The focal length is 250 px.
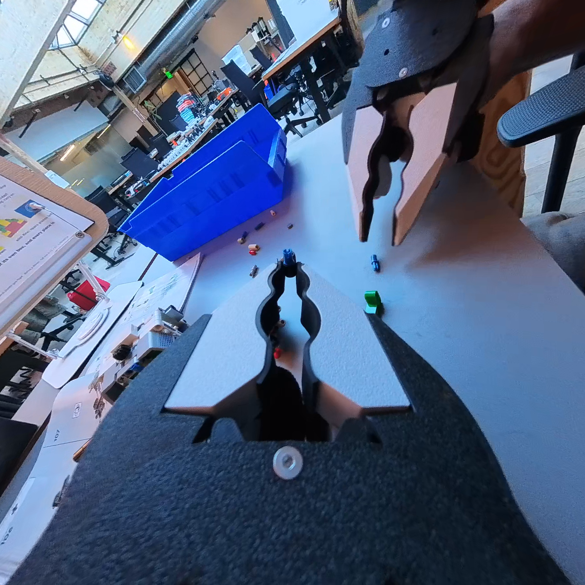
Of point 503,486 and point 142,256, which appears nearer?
point 503,486

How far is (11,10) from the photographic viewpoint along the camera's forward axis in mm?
3683

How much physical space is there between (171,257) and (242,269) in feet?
0.771

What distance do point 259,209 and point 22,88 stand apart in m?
7.072

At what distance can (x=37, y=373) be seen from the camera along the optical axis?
8.227 feet

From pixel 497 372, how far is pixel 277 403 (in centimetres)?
13.2

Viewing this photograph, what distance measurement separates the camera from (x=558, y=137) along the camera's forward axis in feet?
1.435

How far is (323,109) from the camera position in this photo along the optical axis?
2.430 m

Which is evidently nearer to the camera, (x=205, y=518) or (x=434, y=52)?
(x=205, y=518)

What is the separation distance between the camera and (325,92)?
3.062 m

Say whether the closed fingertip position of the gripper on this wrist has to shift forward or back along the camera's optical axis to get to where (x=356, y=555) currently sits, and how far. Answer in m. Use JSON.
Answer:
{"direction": "back", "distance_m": 0.114}

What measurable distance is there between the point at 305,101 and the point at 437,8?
463.1 centimetres

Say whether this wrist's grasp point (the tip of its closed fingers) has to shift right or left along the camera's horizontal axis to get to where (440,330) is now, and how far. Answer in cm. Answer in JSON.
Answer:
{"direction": "right", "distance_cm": 9.1}

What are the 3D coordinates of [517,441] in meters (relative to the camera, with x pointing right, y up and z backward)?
(0.098, -0.065, -0.107)

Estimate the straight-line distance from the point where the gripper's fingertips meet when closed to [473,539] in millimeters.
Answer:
128

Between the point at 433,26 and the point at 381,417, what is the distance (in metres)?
0.229

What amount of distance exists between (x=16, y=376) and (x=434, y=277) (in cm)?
375.7

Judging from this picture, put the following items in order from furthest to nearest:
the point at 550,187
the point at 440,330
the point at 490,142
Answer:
1. the point at 490,142
2. the point at 550,187
3. the point at 440,330

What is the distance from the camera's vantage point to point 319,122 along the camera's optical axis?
3.019 meters

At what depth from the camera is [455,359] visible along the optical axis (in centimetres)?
13.8

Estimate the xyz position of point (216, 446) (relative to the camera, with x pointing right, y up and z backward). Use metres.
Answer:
(-0.016, -0.033, -0.052)

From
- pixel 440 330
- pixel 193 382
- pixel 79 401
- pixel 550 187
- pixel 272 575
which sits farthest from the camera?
pixel 550 187

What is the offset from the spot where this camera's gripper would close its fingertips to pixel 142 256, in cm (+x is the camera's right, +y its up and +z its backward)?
(-39.6, 8.2, -49.6)

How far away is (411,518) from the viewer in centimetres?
4.3

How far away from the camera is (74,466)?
0.253 meters

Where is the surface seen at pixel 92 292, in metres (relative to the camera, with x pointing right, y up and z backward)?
(-2.709, 0.002, -3.319)

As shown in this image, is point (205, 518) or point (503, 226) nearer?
point (205, 518)
